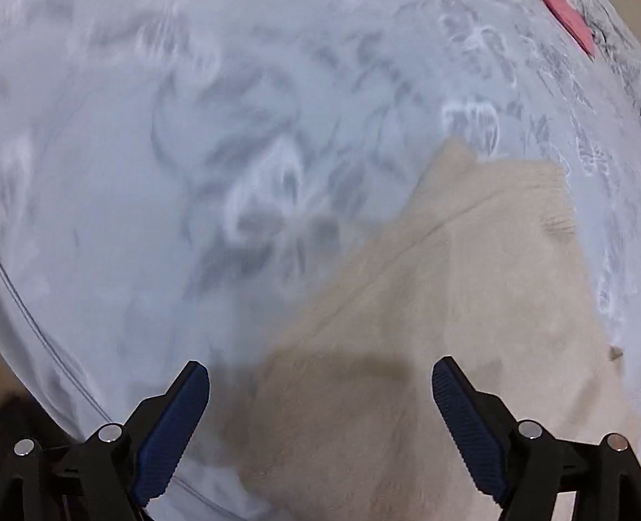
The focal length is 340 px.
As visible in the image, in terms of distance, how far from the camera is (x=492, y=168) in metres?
0.210

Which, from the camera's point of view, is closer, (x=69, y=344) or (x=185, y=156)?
(x=69, y=344)

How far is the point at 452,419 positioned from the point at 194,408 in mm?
83

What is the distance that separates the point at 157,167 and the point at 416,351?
0.148 m

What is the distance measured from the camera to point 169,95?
0.138 metres

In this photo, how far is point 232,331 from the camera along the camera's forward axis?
133 millimetres

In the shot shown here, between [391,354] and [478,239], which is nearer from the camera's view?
[391,354]

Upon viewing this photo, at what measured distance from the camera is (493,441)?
66mm

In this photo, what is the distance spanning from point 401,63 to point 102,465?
0.848 feet

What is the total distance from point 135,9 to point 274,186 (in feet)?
0.484

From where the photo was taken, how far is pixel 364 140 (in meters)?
0.177

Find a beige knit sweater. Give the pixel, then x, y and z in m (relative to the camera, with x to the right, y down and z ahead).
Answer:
(457, 331), at (0.074, 0.038, 0.168)

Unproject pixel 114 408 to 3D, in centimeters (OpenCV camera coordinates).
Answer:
(-8.3, 5.9, 10.8)

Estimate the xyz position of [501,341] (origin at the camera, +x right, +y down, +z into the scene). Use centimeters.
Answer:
(10.8, 4.8, 17.8)

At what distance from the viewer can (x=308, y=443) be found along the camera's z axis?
0.438ft

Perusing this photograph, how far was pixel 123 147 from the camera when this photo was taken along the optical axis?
0.126m

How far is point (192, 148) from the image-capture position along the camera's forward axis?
0.456 feet

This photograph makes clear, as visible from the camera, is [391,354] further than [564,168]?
No
